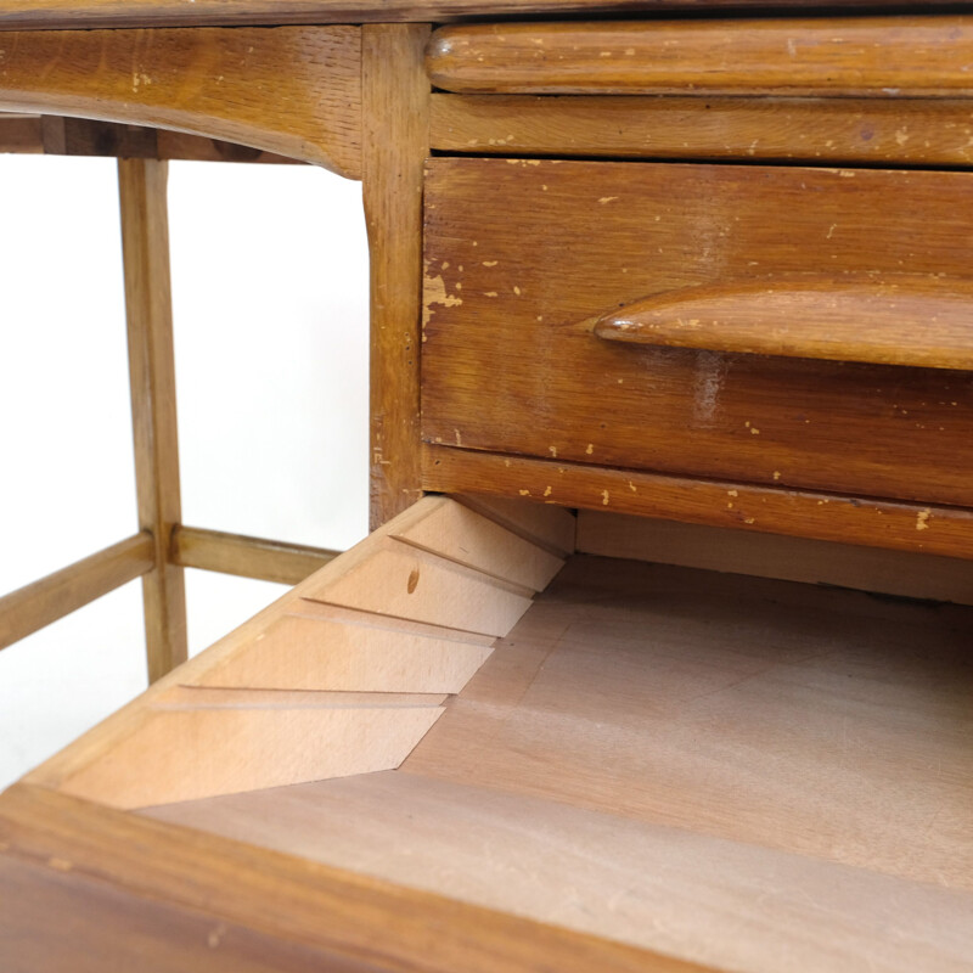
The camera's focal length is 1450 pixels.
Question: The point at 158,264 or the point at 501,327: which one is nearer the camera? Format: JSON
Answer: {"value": "point at 501,327"}

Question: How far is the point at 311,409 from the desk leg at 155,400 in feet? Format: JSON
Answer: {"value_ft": 0.5}

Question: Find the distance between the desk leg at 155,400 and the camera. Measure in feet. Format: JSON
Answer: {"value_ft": 4.7}

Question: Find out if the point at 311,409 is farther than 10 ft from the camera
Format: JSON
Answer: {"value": false}

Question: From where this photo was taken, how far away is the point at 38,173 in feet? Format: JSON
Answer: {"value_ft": 4.5}

